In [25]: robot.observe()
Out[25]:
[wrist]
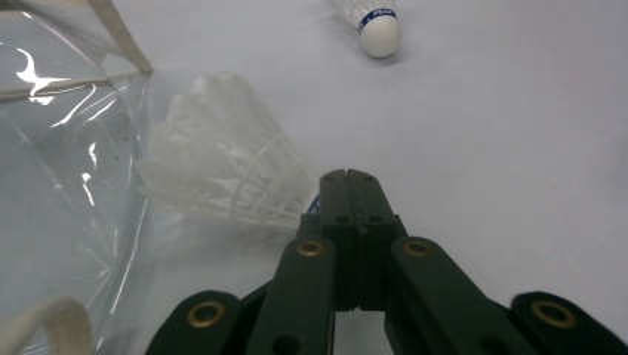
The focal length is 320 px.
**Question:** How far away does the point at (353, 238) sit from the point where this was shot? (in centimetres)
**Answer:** 7.7 cm

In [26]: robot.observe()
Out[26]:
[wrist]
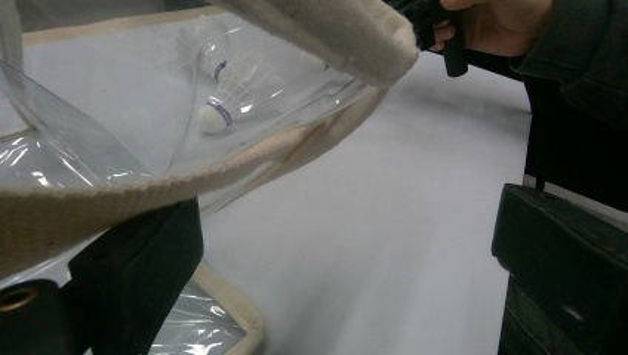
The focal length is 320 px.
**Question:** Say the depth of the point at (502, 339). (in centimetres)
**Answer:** 17.6 cm

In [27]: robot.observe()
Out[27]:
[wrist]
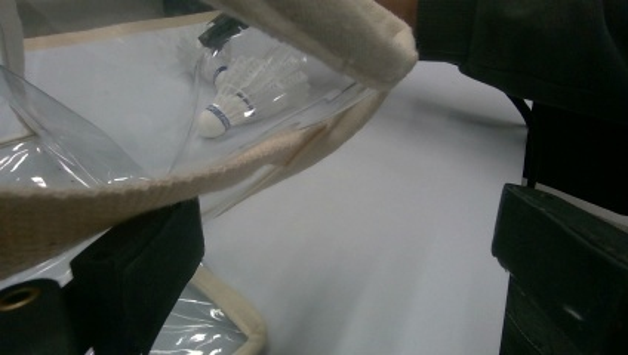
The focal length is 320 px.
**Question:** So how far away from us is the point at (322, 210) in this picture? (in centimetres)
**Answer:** 23.2 cm

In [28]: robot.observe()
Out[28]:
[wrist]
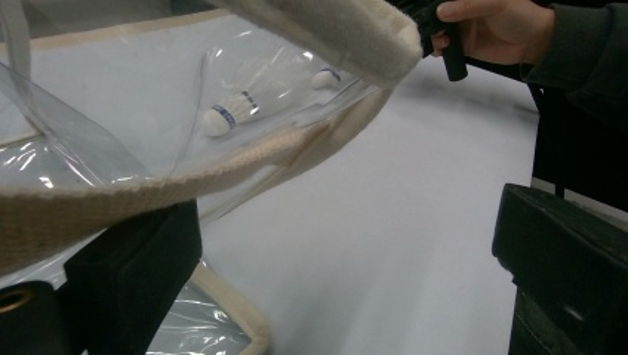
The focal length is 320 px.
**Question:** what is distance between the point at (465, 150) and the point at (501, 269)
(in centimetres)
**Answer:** 14.4 cm

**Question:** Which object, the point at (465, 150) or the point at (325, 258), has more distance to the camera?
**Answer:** the point at (465, 150)

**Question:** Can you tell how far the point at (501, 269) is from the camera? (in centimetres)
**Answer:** 21.0 cm

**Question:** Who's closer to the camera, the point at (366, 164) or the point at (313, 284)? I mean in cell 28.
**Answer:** the point at (313, 284)

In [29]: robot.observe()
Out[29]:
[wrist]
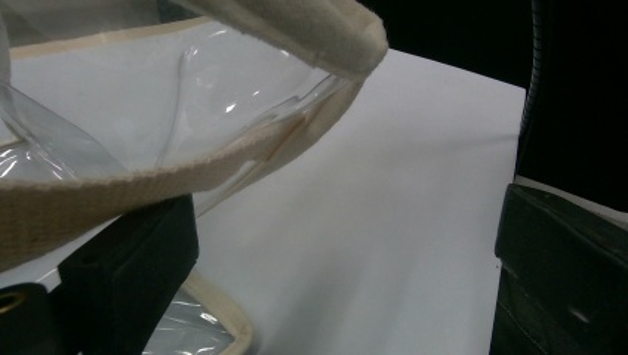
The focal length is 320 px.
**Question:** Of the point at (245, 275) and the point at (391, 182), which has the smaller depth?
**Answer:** the point at (245, 275)

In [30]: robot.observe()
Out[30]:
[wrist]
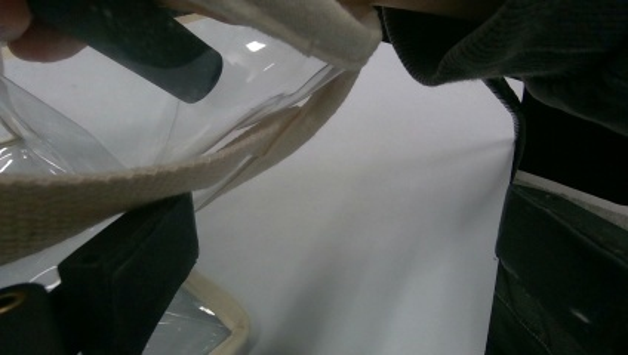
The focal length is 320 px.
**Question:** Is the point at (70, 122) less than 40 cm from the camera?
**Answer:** yep

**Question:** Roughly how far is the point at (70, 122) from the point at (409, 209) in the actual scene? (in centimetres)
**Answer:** 28.3 cm

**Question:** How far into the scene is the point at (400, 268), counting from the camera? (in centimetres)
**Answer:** 19.9 cm

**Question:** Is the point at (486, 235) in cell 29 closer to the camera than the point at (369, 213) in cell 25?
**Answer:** nope

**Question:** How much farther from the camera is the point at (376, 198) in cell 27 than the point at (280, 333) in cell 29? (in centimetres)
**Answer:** 9.1 cm

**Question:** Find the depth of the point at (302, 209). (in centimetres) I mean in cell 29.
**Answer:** 23.2 cm

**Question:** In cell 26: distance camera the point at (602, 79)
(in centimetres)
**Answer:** 31.7 cm

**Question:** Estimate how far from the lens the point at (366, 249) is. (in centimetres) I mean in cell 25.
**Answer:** 7.6 cm

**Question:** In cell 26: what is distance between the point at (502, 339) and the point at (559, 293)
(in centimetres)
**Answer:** 14.0 cm

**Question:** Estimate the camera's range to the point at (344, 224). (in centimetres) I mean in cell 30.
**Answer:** 22.2 cm

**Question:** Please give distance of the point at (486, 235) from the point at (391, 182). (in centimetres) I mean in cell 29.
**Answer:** 8.1 cm

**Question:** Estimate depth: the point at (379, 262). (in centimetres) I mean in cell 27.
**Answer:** 20.5 cm

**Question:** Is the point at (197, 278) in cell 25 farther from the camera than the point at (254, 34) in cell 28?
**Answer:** nope

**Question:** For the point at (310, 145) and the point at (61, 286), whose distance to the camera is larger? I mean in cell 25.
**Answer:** the point at (310, 145)

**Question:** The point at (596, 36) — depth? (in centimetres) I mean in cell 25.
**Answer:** 21.0 cm

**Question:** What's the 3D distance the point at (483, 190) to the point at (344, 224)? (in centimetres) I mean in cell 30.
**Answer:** 13.6 cm

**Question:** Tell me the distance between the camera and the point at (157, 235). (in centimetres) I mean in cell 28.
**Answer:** 6.6 cm

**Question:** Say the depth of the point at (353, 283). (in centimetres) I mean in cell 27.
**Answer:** 19.0 cm

